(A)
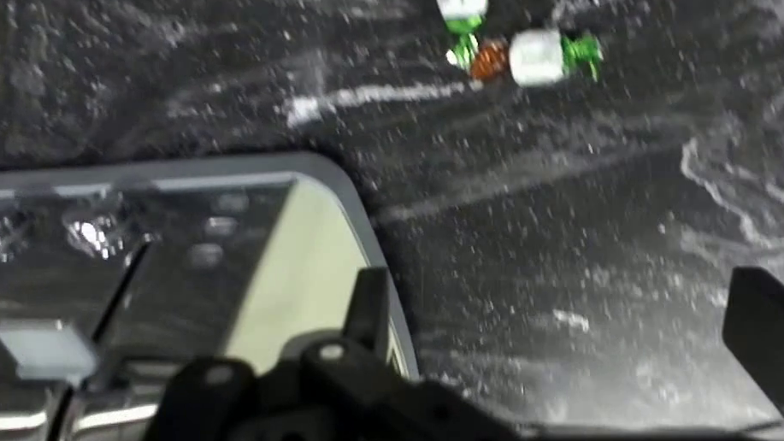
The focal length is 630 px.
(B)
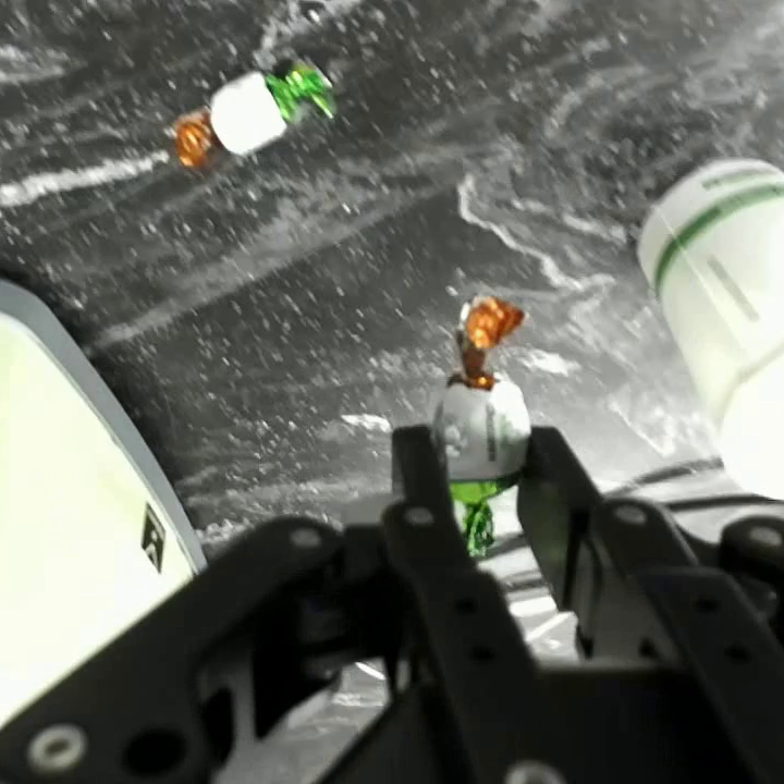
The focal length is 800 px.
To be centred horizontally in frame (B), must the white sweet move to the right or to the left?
right
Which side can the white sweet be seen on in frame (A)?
right
